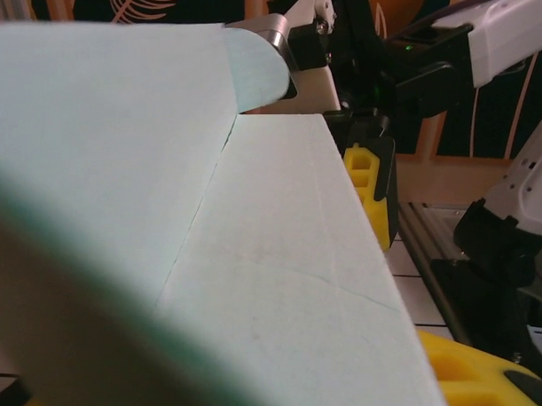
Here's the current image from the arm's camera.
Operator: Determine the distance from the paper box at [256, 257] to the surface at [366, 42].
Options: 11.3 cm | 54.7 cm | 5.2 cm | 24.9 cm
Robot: 24.9 cm
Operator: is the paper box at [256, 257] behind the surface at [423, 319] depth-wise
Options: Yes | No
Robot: No
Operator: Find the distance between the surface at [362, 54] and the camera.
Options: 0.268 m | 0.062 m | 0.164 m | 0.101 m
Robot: 0.268 m
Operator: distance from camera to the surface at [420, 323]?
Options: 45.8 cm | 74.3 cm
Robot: 45.8 cm
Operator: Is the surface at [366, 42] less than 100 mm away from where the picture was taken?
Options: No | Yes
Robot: No
